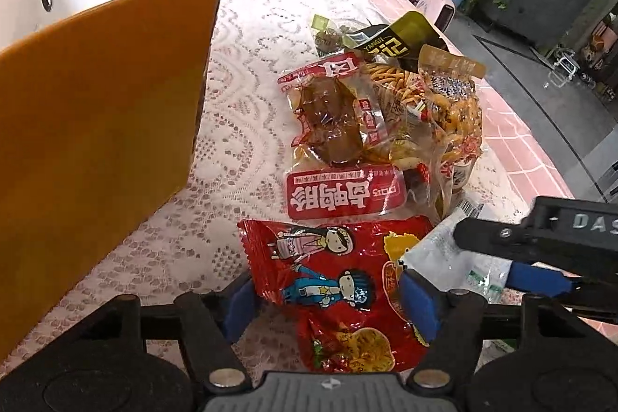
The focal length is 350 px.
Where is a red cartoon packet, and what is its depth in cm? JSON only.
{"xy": [329, 278], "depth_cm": 16.0}
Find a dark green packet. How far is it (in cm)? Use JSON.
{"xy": [394, 41], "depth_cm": 22.9}
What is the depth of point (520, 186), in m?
0.324
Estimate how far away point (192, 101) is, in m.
0.132
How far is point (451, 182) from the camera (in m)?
0.230
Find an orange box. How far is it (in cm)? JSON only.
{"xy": [73, 124], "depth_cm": 8.0}
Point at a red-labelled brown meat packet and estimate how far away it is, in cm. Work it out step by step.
Position in the image: (329, 115)
Edges: (293, 139), (431, 129)
Size in the image = √((431 - 293)² + (139 - 129)²) = 138 px
Actual size ≈ 9.1 cm
Depth = focal length · actual size / size in the image = 350 · 9.1 / 138 = 23.1 cm
